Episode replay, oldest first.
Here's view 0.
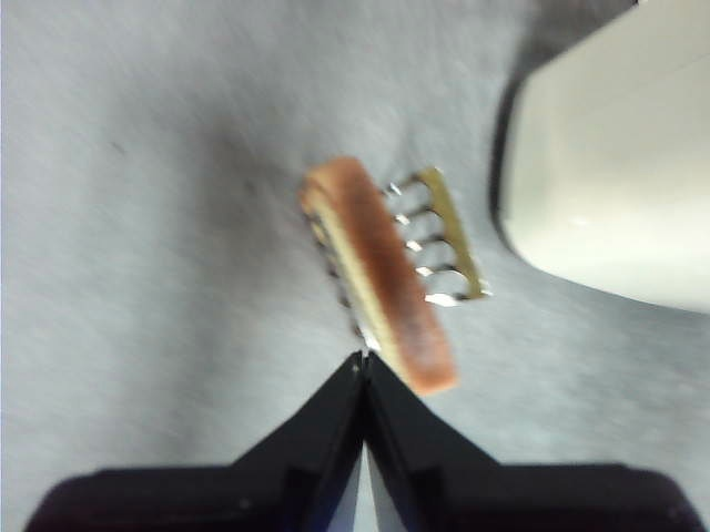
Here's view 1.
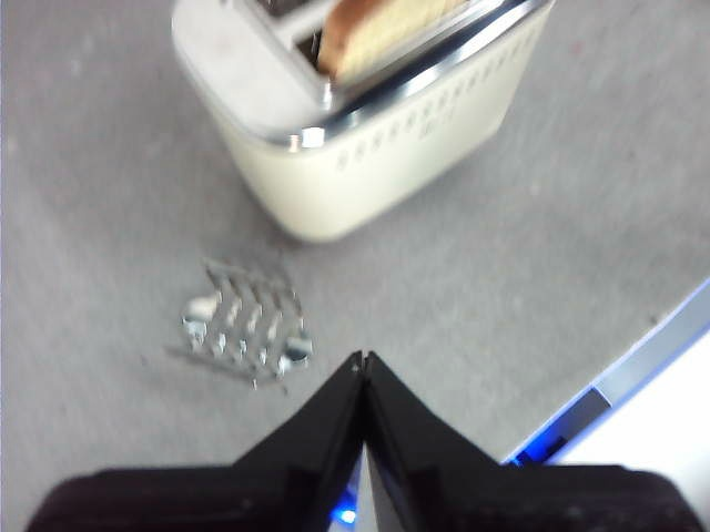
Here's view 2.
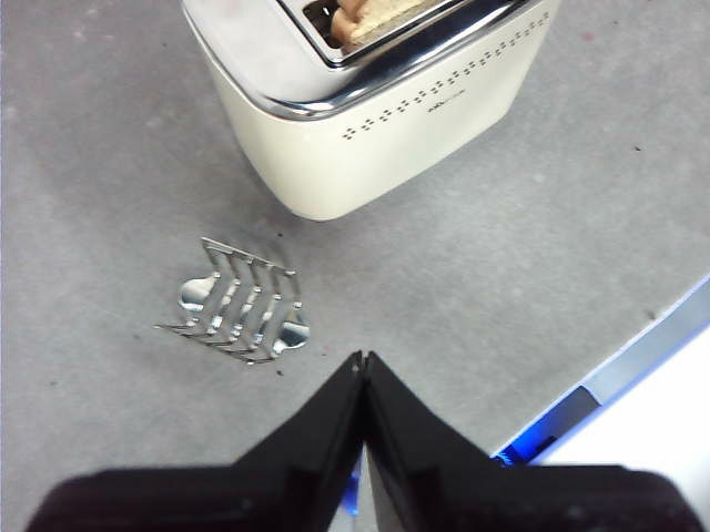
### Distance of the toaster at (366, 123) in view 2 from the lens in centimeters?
31.8

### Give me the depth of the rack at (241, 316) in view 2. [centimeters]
43.2

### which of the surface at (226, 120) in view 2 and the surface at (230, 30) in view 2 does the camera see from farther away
surface at (226, 120) in view 2

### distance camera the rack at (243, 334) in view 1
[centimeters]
43.9

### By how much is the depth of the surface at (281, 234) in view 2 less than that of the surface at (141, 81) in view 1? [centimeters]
7.0

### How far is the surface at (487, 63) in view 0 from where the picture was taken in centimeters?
37.2

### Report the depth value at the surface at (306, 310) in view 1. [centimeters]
44.5

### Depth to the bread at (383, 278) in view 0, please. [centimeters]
20.4

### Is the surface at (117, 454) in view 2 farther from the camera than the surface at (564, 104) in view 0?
yep

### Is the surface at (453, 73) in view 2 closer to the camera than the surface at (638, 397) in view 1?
yep

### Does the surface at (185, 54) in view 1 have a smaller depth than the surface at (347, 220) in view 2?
yep

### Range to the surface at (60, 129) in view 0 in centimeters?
26.7

